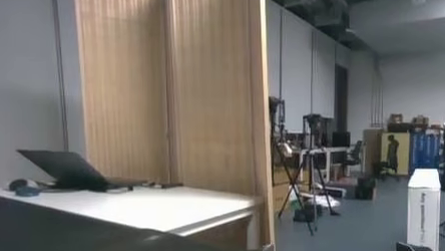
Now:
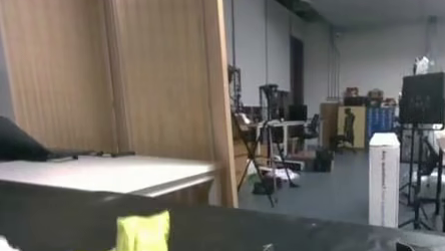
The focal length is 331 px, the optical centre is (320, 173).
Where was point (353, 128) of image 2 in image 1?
[396, 154]
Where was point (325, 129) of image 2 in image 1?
[368, 154]
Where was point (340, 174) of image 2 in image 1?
[382, 202]
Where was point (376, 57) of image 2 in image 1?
[421, 84]
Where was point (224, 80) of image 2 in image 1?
[265, 118]
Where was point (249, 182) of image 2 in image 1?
[290, 208]
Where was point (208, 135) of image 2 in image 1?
[251, 168]
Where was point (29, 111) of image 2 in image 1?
[96, 143]
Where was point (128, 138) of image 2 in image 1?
[178, 168]
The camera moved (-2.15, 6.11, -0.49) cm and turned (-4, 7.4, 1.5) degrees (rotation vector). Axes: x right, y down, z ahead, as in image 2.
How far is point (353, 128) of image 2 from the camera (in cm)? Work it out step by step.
Same point in image 1: (396, 154)
Lens distortion: small
Corrected for the turn = (396, 154) rotated by (4, -7.4, -1.5) degrees = (352, 130)
Parallax in y = 130 - 128 = 2 px, too small to triangulate
Depth ≈ 788.7 cm
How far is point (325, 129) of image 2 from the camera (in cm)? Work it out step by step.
Same point in image 1: (368, 154)
Lens distortion: small
Corrected for the turn = (368, 154) rotated by (4, -7.4, -1.5) degrees = (324, 130)
Parallax in x = 324 - 325 = -1 px, too small to triangulate
Depth ≈ 796.4 cm
